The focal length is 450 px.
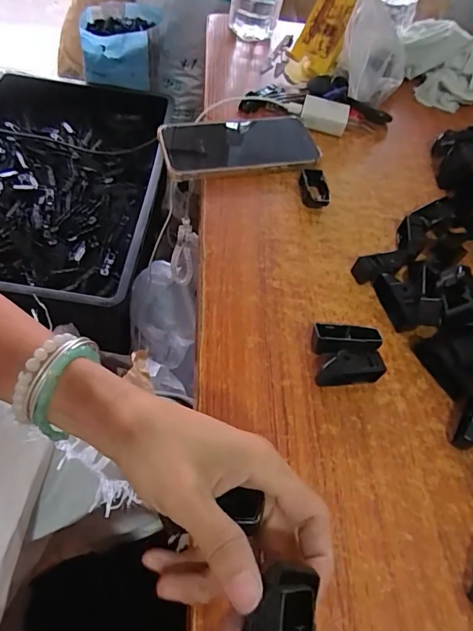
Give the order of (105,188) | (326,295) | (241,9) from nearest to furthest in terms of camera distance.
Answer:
(326,295) < (241,9) < (105,188)

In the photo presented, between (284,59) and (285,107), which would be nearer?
(285,107)

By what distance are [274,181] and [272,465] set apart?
33.4 cm

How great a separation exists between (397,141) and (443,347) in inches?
11.88

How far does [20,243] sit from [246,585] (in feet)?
2.496

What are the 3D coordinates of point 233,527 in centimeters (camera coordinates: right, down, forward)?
(-0.2, 9.2, 20.4)

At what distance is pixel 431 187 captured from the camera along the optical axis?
50.8cm

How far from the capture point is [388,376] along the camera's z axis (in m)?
0.371

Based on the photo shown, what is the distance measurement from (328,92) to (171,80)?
0.758 meters

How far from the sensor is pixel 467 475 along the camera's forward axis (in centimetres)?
34.0

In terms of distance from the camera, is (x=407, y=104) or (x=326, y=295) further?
(x=407, y=104)

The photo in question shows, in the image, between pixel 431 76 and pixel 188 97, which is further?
pixel 188 97

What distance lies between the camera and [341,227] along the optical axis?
0.457m

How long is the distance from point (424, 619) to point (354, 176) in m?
0.395

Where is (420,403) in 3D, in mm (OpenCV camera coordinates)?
(138, 65, 365)

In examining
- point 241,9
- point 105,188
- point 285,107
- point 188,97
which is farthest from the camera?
point 188,97

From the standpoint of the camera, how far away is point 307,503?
0.707 feet

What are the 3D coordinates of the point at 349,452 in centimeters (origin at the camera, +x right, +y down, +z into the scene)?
(7.8, 9.5, 33.4)

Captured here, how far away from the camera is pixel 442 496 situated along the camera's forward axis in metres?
0.328

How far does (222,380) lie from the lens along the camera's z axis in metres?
0.344

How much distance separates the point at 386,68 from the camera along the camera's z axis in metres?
0.544

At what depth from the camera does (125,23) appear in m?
0.969

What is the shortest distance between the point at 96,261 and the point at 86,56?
50.2 centimetres
